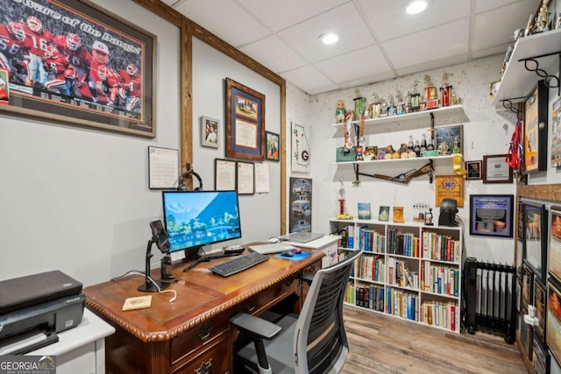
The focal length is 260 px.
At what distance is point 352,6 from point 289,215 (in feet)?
7.03

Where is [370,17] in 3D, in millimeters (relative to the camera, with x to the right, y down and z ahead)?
(665, -1259, 1954)

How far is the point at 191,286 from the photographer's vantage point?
53.7 inches

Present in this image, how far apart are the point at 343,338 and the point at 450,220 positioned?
70.7 inches

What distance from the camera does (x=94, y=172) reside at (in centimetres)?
148

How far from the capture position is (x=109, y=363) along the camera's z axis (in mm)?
1193

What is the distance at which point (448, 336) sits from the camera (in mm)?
2432

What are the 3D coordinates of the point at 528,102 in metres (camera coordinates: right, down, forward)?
(1.88, -0.65, 2.00)

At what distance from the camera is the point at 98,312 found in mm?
1149

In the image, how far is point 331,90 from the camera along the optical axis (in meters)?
3.48

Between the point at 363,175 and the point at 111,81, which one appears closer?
the point at 111,81

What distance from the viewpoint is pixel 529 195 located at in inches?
74.7

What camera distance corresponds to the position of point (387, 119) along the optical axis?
3008 millimetres

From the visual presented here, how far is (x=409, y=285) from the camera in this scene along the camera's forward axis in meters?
2.77

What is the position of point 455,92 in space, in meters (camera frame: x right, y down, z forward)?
(1.84, -1.00, 2.78)

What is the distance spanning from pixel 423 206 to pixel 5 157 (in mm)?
3328

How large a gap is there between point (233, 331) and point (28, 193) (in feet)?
3.85

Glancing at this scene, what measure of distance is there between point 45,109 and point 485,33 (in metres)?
3.10

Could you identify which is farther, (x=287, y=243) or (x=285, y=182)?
(x=285, y=182)

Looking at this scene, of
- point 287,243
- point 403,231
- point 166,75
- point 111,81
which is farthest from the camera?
point 403,231

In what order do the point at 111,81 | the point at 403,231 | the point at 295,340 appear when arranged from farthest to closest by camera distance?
the point at 403,231
the point at 111,81
the point at 295,340

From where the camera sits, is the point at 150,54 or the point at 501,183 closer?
the point at 150,54

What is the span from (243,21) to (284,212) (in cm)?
191
